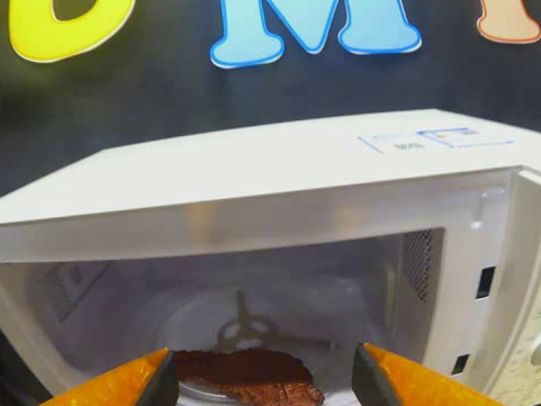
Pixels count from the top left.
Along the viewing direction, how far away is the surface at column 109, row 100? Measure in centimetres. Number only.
54.3
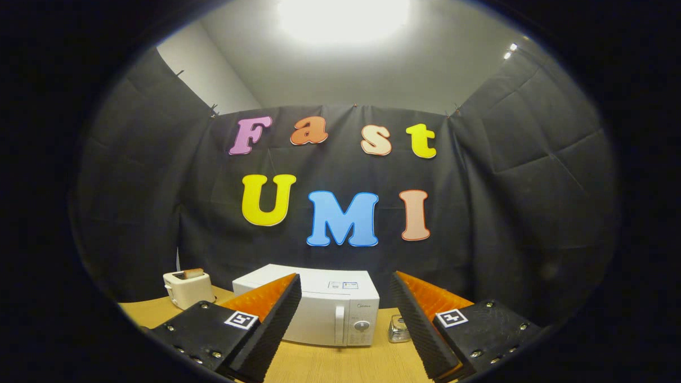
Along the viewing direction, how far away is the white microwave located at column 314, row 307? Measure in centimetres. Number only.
36.0
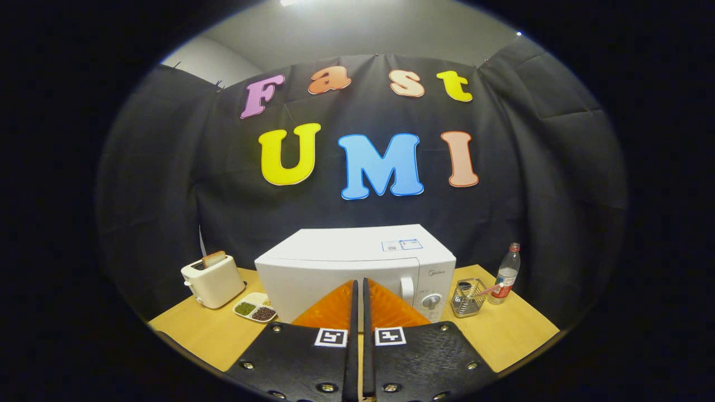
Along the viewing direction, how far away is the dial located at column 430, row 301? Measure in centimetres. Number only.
28.8
